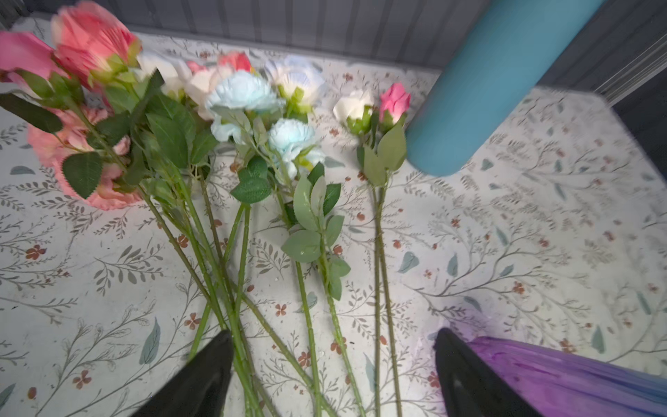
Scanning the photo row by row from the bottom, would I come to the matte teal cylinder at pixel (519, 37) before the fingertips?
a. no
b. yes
a
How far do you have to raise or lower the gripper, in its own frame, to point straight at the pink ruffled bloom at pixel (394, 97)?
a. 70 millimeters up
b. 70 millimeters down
a
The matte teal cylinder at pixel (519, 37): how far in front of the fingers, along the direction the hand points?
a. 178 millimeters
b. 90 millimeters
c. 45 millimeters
a
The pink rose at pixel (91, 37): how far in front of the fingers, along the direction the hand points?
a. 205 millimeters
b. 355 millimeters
a
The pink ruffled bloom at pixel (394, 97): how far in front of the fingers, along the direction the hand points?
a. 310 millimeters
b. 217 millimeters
a
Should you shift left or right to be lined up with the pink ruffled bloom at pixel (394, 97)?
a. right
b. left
a
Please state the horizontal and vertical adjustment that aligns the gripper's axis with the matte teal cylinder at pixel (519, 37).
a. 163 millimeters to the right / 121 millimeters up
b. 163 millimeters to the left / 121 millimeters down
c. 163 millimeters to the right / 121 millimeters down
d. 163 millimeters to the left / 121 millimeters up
a
